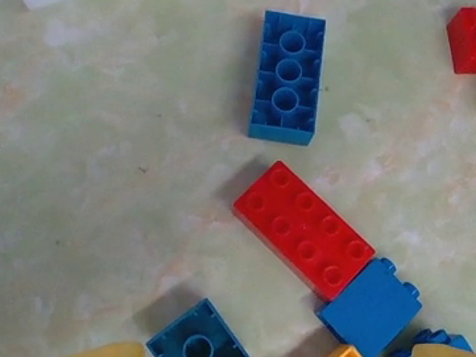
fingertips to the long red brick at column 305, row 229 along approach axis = 130 millimetres
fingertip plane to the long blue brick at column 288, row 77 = 189 millimetres
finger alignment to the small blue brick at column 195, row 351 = 36 millimetres to the left and 105 millimetres down
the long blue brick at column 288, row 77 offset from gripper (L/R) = 4 millimetres to the right
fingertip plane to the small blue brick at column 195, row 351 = 90 millimetres
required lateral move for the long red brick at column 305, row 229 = right
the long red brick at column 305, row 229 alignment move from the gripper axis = 12 millimetres to the right and 68 millimetres down
